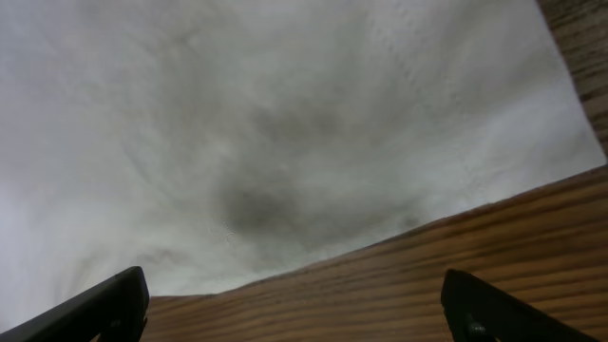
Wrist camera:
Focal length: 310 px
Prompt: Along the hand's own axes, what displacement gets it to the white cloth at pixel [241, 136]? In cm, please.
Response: Roughly 1.8 cm left, 4.1 cm up and 1.9 cm forward.

